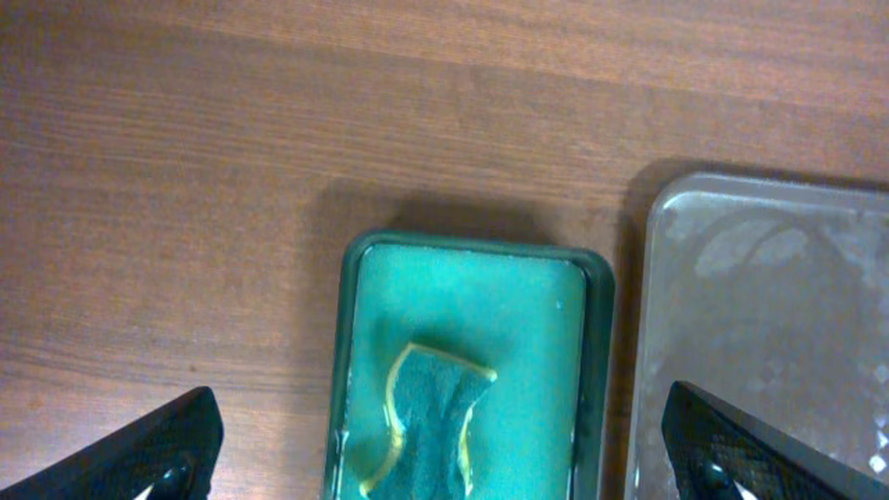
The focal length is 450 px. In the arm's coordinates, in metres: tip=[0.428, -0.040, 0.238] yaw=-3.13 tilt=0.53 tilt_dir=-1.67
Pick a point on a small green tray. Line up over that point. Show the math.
Small green tray: pixel (585, 259)
Where the gripper would land: (422, 319)
Error right in the image ≈ 0.117 m
Error up in the image ≈ 0.046 m
Image right, in the arm's axes = (cos(yaw), sin(yaw)) = (cos(-3.13), sin(-3.13)) = (-1.000, -0.012)
Image up, in the arm's axes = (-sin(yaw), cos(yaw)) = (0.012, -1.000)
Move = error right * image right + error up * image up = 0.117 * (-1.000, -0.012) + 0.046 * (0.012, -1.000) = (-0.116, -0.047) m
Goal = tip + move = (0.428, -0.040) + (-0.116, -0.047) = (0.312, -0.087) m
Distance to move = sqrt((-0.116)^2 + (-0.047)^2) = 0.125 m
Already lined up (within 0.02 m)? 0.125 >= 0.02, so no
